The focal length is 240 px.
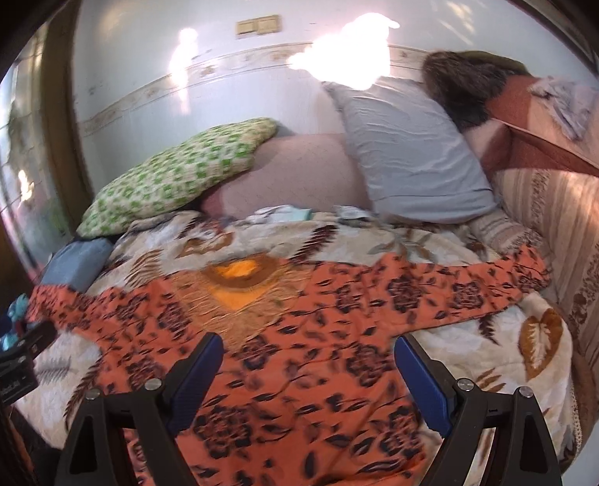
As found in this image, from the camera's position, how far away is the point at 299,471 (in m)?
0.162

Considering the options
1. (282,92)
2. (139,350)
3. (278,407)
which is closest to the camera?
(278,407)

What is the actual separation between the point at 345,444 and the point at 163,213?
74.0 cm

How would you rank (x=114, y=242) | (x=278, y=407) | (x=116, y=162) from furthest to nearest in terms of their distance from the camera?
(x=116, y=162)
(x=114, y=242)
(x=278, y=407)

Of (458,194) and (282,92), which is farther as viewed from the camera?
(282,92)

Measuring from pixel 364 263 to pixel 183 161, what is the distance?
563 mm

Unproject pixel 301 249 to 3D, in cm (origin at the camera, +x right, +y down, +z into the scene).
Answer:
(0.5, 1.5, 53.7)

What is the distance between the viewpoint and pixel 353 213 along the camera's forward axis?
0.599 meters

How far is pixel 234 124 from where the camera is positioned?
74.2 centimetres

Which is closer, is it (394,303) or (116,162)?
(394,303)

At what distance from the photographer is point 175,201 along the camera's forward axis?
632mm

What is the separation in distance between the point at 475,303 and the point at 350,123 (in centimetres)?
56.2

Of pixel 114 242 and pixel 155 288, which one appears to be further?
pixel 114 242

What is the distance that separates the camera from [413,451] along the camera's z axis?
0.523 ft

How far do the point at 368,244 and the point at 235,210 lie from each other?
0.397 m

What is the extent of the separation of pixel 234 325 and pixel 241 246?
0.244 meters

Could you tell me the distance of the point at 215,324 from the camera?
0.361 meters

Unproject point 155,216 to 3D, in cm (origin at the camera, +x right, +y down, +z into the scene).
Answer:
(-45.0, -9.4, 65.4)

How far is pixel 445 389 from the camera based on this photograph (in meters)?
0.062

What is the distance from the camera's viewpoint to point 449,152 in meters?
0.535

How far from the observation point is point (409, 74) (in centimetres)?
68.3

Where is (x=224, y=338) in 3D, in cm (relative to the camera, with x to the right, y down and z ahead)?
(-11.8, 14.6, 33.6)

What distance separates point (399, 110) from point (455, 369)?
66.6 centimetres
